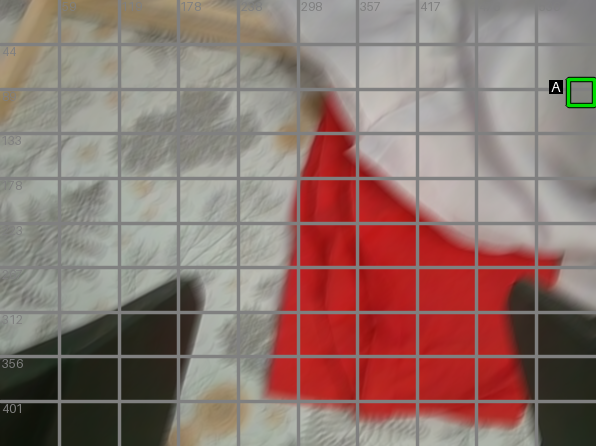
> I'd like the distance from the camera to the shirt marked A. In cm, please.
About 48.2 cm
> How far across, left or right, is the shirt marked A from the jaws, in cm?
20.2 cm right
